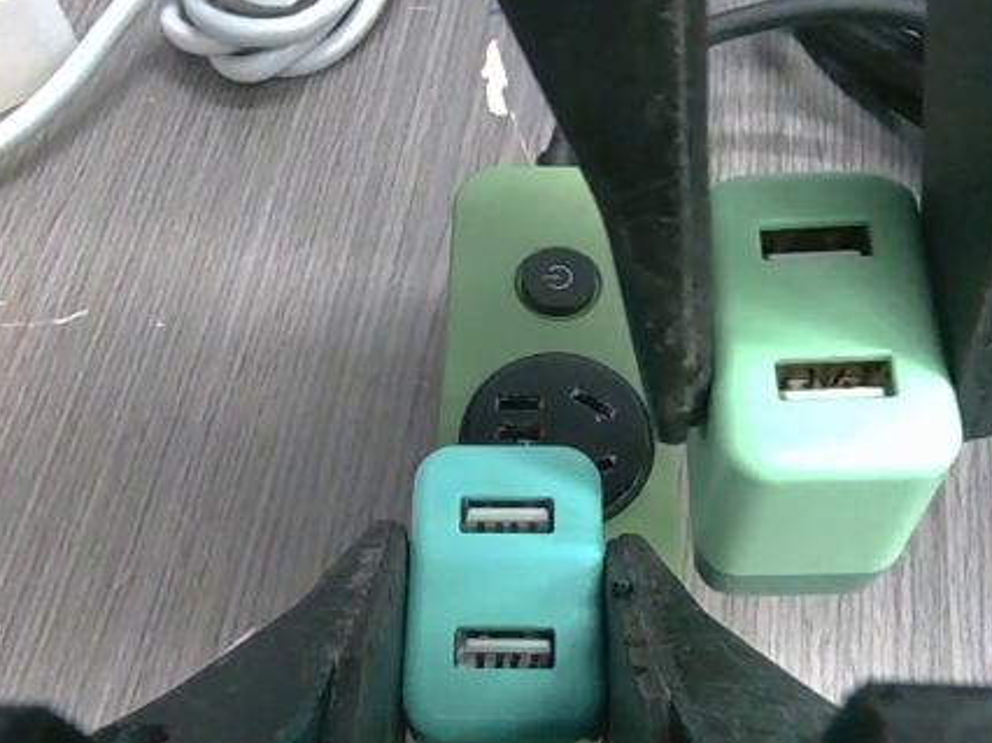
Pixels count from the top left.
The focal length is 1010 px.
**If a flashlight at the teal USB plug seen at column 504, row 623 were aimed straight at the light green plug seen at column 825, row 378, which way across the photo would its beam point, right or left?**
right

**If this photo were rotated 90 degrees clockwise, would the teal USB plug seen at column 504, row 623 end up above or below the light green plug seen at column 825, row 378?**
above

